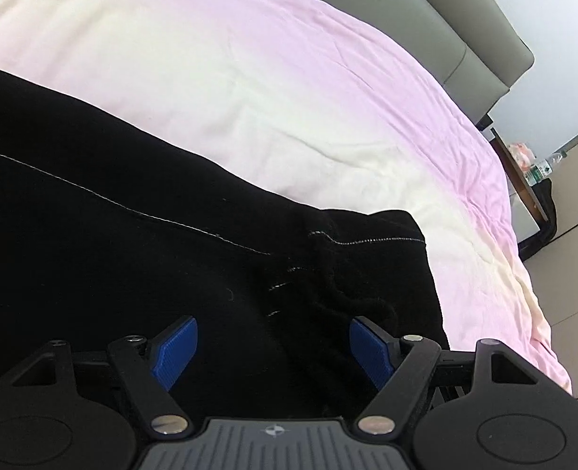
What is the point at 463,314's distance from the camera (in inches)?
19.95

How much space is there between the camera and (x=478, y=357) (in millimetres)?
82

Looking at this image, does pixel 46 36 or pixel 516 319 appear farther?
pixel 516 319

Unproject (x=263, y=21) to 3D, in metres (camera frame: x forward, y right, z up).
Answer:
(0.522, -0.039, 0.366)

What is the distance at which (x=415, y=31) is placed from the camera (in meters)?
1.000

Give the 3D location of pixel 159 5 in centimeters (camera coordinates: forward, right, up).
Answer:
(34.8, -15.9, 28.8)

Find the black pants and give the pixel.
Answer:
(83, 216)

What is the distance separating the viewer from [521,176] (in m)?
1.329

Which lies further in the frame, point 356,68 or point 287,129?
point 356,68

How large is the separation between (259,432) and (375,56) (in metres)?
0.846

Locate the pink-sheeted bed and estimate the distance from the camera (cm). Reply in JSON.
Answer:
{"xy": [224, 39], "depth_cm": 41.0}

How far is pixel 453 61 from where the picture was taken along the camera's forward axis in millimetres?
1105

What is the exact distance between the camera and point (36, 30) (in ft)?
0.693

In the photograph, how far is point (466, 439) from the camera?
0.051m

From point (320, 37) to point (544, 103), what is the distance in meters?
1.505

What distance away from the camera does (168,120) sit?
28.5 centimetres

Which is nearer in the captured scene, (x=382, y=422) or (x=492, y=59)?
(x=382, y=422)

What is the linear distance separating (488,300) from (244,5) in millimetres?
727
